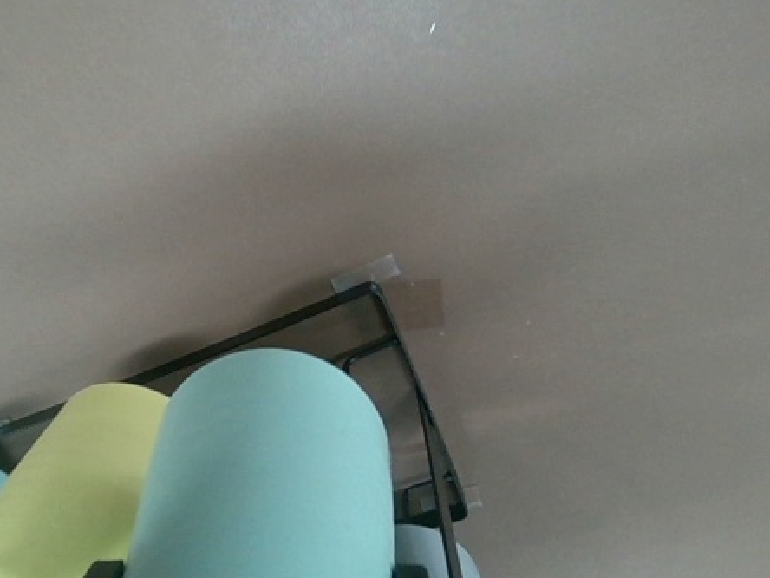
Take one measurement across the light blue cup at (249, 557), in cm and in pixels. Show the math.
True size: about 5.9 cm
Edges: (129, 557), (392, 557)
Size in the image = 392 - 129 = 263 px
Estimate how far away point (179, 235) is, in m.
0.302
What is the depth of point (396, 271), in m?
0.303
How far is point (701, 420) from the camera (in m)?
0.324
